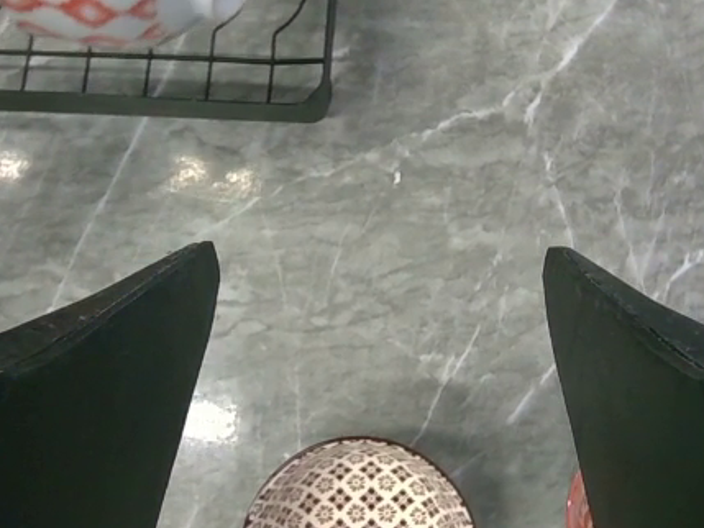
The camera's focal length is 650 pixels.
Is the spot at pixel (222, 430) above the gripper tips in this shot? no
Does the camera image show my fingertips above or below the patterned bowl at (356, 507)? above
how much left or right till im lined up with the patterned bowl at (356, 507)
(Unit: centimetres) 2 left
